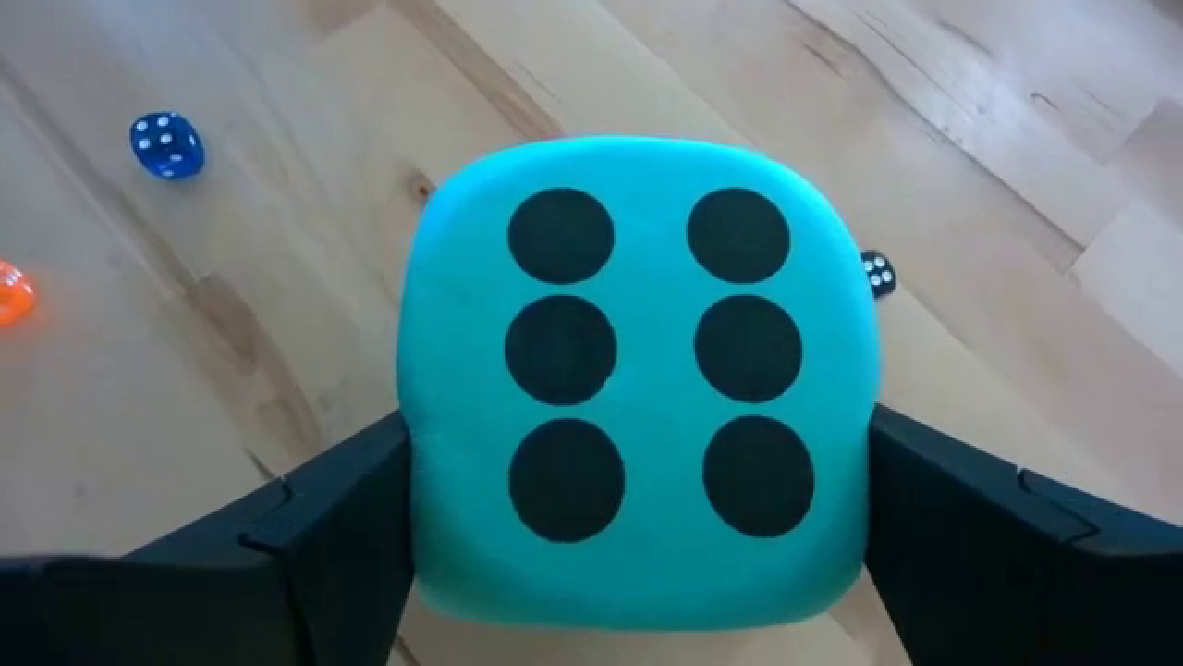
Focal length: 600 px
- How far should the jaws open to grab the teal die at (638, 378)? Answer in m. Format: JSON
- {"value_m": 0.074}
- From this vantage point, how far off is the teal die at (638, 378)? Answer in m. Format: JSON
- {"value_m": 0.091}
